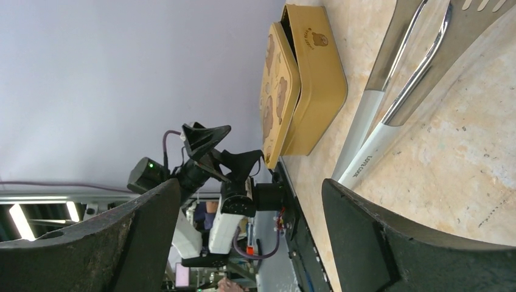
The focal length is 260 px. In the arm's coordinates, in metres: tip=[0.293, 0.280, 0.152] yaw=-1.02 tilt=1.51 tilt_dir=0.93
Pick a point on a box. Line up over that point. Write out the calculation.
Box: pixel (303, 93)
Where the gripper would land: (460, 190)
Error right in the image ≈ -0.121 m
Error up in the image ≈ 0.133 m
Image right, in the arm's axes = (cos(yaw), sin(yaw)) = (cos(-1.02), sin(-1.02)) = (0.523, -0.852)
Image up, in the arm's axes = (-sin(yaw), cos(yaw)) = (0.852, 0.523)
Move = error right × image right + error up × image up = -0.121 × (0.523, -0.852) + 0.133 × (0.852, 0.523) = (0.050, 0.173) m
New position = tip + move = (0.293, 0.280) + (0.050, 0.173) = (0.343, 0.453) m
Distance to move = √(0.050² + 0.173²) = 0.180 m
Lined up to begin with (within 0.02 m)? 0.180 ≥ 0.02, so no
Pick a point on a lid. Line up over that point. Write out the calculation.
Lid: pixel (280, 80)
Where the gripper would land: (460, 190)
Error right in the image ≈ -0.168 m
Error up in the image ≈ 0.179 m
Image right, in the arm's axes = (cos(yaw), sin(yaw)) = (cos(-1.02), sin(-1.02)) = (0.523, -0.852)
Image up, in the arm's axes = (-sin(yaw), cos(yaw)) = (0.852, 0.523)
Move = error right × image right + error up × image up = -0.168 × (0.523, -0.852) + 0.179 × (0.852, 0.523) = (0.065, 0.237) m
New position = tip + move = (0.293, 0.280) + (0.065, 0.237) = (0.358, 0.517) m
Distance to move = √(0.065² + 0.237²) = 0.246 m
Lined up to begin with (within 0.02 m)? 0.246 ≥ 0.02, so no
